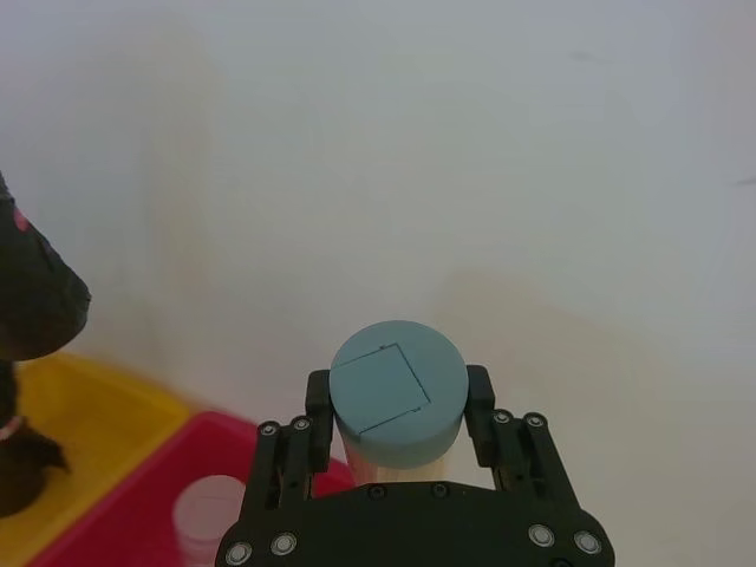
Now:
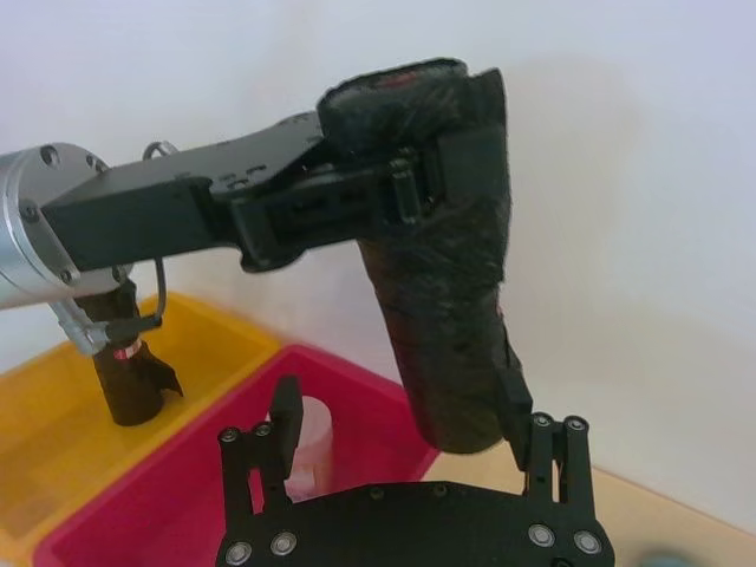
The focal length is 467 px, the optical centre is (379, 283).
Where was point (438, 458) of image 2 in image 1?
hidden
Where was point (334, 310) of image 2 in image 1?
[252, 375]
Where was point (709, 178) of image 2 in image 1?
[614, 271]
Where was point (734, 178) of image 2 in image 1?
[634, 273]
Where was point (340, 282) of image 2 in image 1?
[259, 348]
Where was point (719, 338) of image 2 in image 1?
[624, 410]
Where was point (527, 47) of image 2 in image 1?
[454, 139]
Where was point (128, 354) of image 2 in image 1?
[4, 436]
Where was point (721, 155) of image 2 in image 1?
[623, 251]
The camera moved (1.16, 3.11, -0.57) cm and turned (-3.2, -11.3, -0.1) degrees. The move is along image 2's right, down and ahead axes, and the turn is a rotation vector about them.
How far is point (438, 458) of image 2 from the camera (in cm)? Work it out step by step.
In image 1: hidden, so can't triangulate
Depth ≈ 33.2 cm
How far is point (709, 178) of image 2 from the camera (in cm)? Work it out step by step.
In image 1: (614, 271)
Lens distortion: small
With the camera's turn undone = (614, 271) rotated by (3.2, 11.3, 0.1) degrees = (745, 242)
Parallax in y = 242 − 178 = 64 px
Pixels from centre = 242 − 283 = -41 px
Depth = (focal length × move down − pixels from centre × move ahead) / parallax = (467 × 3.11 − (-41) × (-0.57)) / 64 = (1452.37 − 23.37) / 64 = 1429 / 64 = 22.3 cm
